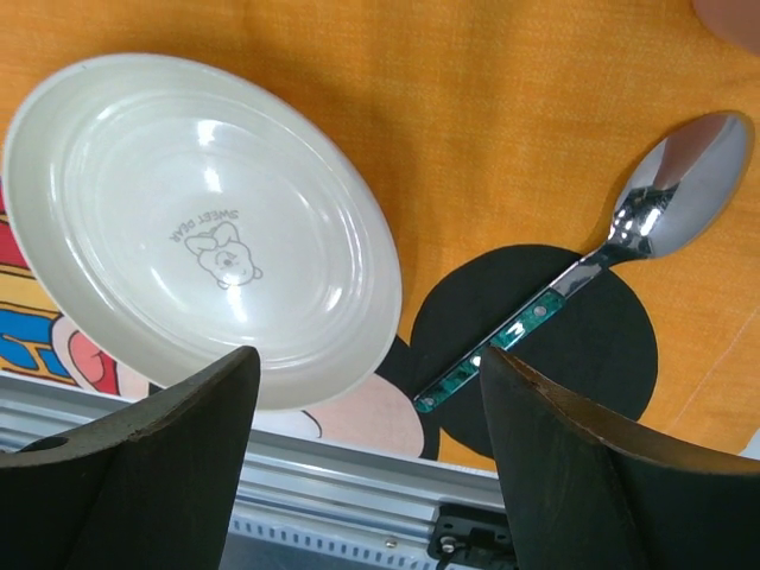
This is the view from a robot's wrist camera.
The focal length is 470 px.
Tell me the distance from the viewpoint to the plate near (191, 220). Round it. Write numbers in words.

twenty-four centimetres

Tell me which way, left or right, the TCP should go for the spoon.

right

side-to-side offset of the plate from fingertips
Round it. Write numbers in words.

nine centimetres to the left

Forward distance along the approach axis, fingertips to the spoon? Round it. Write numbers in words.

seven centimetres

